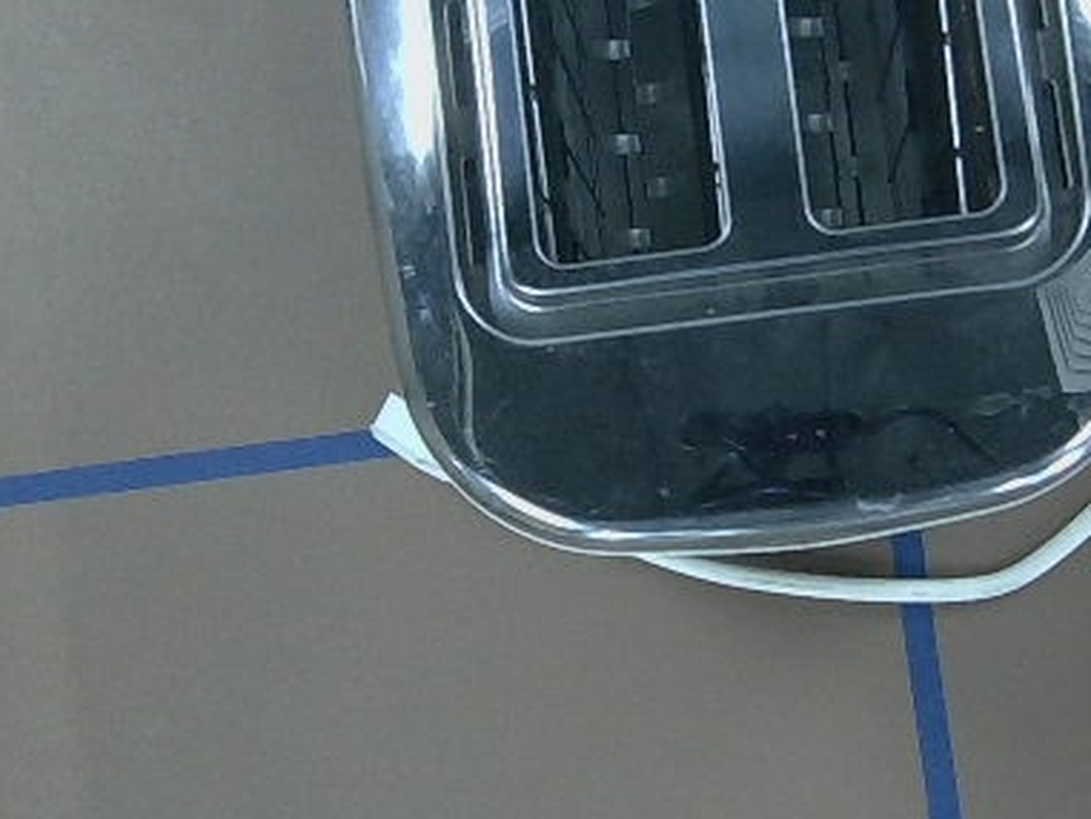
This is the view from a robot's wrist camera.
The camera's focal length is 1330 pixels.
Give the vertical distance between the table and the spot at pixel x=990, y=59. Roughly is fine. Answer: Roughly 182 mm
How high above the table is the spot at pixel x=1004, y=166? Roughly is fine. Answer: Roughly 183 mm
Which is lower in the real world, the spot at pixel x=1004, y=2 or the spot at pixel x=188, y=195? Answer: The spot at pixel x=188, y=195
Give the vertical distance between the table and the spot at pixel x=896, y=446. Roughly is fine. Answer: Roughly 184 mm
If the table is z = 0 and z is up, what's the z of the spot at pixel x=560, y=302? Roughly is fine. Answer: Roughly 185 mm
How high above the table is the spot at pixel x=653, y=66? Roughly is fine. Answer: Roughly 93 mm
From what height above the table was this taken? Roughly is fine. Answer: Roughly 436 mm
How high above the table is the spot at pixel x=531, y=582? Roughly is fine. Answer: Roughly 0 mm
